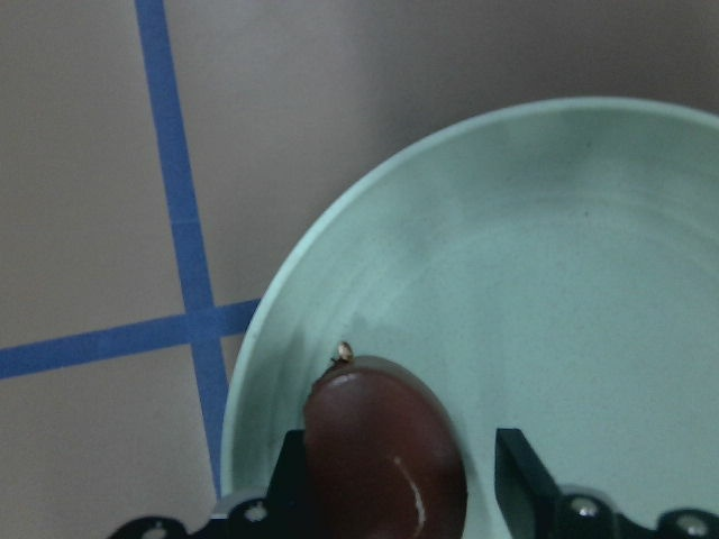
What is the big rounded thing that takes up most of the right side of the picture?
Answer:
It is a pale green plate or shallow dish.
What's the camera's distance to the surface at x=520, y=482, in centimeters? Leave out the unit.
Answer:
13.0
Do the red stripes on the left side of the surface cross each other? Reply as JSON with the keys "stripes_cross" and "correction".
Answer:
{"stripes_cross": true, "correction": "The stripes are blue, not red."}
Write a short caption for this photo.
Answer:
Gripper over a dark, shiny oval object
